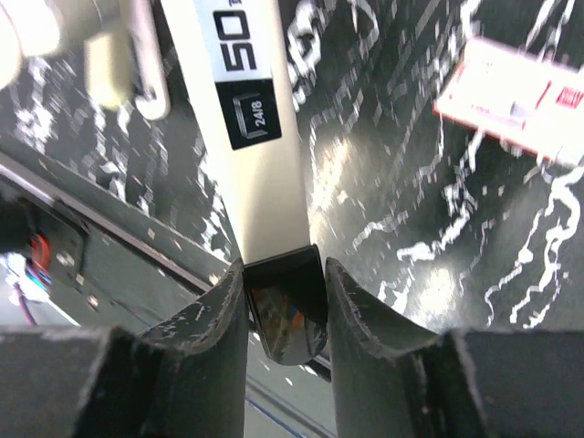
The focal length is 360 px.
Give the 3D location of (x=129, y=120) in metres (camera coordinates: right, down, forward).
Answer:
(-0.154, -0.095, 0.329)

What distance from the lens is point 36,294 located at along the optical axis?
0.437 meters

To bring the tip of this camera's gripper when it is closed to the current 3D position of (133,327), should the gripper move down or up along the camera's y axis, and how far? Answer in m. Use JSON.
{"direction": "down", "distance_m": 0.086}

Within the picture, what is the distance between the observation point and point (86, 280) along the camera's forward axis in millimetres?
386

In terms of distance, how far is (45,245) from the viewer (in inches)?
15.75

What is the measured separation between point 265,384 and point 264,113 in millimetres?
258

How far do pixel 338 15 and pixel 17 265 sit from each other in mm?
476

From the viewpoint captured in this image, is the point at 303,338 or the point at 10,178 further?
the point at 10,178

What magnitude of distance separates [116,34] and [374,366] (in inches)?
11.81

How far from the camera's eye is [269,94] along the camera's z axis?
101 mm

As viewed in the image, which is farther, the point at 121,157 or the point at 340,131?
the point at 121,157

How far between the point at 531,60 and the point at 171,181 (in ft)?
0.893

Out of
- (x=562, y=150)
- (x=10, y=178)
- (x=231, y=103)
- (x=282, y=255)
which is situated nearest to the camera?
(x=231, y=103)

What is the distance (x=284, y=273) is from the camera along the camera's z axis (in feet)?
0.403

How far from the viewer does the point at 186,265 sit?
339 millimetres

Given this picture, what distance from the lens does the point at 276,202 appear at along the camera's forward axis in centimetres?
11.5

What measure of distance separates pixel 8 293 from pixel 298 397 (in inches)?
16.78

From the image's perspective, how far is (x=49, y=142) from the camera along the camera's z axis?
1.276 feet

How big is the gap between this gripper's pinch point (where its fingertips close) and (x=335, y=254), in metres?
0.110

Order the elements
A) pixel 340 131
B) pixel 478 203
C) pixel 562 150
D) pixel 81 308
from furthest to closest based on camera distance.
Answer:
pixel 81 308
pixel 340 131
pixel 478 203
pixel 562 150

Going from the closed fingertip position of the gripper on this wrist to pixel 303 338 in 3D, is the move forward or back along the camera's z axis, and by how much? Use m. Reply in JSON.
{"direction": "back", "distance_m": 0.018}

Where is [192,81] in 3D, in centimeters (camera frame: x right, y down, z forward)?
(-2.7, -3.7, 9.2)

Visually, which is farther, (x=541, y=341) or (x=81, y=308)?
(x=81, y=308)

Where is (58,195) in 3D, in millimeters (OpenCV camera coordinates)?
(-271, -31, 404)

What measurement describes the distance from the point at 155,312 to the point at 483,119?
31.9cm

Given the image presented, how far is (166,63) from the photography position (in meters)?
0.300

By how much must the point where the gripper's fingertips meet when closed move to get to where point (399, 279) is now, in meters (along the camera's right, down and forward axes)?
(0.071, 0.018, 0.088)
